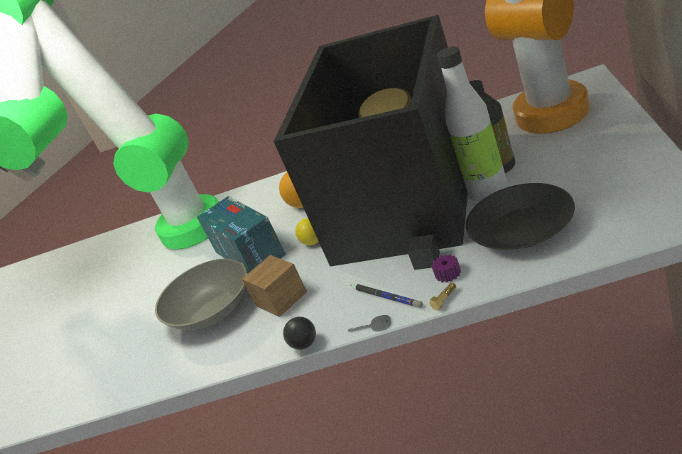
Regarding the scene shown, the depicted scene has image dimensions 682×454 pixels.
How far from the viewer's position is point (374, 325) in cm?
101.6

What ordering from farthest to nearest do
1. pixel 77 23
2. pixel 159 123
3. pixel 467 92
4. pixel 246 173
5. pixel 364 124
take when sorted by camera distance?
pixel 77 23
pixel 246 173
pixel 159 123
pixel 467 92
pixel 364 124

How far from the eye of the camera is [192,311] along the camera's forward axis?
118.2cm

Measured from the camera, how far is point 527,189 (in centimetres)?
111.4

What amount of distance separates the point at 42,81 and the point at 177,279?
356mm

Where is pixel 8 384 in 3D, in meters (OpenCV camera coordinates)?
(-0.508, 0.240, 1.202)

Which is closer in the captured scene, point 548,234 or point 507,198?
point 548,234

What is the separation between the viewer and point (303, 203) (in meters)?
1.099

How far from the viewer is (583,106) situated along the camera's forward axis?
1.237 meters

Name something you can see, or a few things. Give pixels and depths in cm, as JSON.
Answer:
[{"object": "box", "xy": [240, 233], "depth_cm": 117.4}, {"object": "cube", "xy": [423, 251], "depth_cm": 106.1}]

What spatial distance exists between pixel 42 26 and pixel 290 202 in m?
0.462

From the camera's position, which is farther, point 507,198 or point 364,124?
point 507,198

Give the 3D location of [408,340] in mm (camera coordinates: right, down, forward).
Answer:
(86, 146, 1012)

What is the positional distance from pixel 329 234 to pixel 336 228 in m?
0.017

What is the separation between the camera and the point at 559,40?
1.207 m

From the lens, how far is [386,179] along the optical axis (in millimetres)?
1049

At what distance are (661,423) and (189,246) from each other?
0.991 m

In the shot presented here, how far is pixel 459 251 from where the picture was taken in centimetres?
108.4
